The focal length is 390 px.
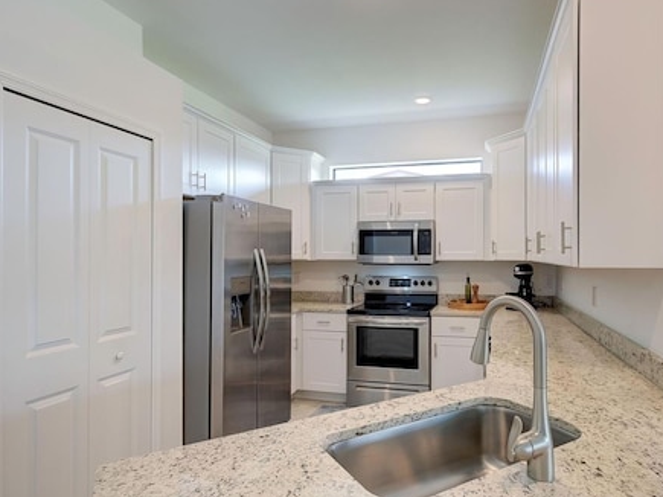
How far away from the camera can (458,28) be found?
2217 millimetres

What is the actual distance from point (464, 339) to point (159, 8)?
3.14 metres

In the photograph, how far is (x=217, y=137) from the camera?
315cm

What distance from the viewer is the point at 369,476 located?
1064 millimetres

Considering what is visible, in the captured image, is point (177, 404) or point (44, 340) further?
point (177, 404)

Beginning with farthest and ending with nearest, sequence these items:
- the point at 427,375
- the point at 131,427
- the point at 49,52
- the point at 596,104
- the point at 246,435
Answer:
the point at 427,375 > the point at 131,427 > the point at 49,52 > the point at 596,104 > the point at 246,435

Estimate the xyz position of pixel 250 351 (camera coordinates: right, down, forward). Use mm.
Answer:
(-488, 636, 2515)

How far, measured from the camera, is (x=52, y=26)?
159 cm

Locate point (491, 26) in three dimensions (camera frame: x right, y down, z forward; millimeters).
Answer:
(951, -1310, 2187)

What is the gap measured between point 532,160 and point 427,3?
4.12 ft

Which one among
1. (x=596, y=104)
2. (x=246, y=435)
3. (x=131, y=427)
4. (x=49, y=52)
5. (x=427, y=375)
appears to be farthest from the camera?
(x=427, y=375)

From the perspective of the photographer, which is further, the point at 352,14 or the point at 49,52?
the point at 352,14

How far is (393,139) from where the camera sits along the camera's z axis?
4069 millimetres

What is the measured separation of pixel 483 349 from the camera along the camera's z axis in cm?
93

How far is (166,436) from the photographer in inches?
86.1

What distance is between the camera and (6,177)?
1450mm

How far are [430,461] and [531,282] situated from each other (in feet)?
9.55

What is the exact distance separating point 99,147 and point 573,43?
1.98 metres

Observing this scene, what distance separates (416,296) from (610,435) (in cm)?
302

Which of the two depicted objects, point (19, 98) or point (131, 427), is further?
point (131, 427)

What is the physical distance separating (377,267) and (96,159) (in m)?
2.85

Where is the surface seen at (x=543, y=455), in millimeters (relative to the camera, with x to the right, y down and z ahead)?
(434, 418, 776)

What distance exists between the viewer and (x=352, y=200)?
391 cm
